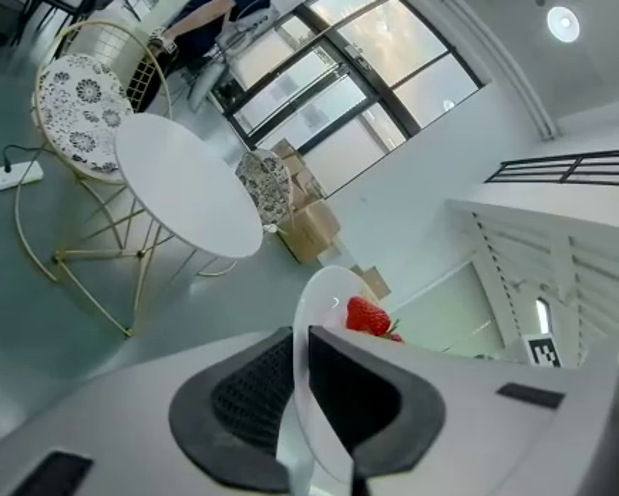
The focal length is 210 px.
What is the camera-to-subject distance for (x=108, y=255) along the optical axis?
0.731 metres

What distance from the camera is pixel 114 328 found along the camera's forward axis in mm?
627

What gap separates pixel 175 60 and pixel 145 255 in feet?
3.489

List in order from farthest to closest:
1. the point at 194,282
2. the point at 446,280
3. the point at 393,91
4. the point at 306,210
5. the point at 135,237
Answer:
the point at 446,280 > the point at 393,91 > the point at 306,210 > the point at 194,282 > the point at 135,237

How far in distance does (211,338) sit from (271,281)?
0.925 meters

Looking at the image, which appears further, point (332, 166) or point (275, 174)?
point (332, 166)

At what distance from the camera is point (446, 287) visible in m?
3.685

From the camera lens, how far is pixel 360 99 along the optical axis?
3296 mm

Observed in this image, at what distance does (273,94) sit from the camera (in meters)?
3.459

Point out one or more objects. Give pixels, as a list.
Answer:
- strawberry [366,317]
- plate [316,314]

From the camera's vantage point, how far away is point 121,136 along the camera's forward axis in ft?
1.036

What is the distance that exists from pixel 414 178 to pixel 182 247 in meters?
3.486

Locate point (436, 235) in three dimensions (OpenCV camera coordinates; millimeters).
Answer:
(2196, -175, 3475)

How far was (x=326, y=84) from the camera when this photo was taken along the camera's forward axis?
3.302 m

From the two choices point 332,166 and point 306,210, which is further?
point 332,166

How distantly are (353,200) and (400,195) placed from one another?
2.606 ft

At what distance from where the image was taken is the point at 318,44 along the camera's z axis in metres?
3.096

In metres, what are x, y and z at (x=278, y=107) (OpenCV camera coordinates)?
(-0.568, -2.627, 3.515)
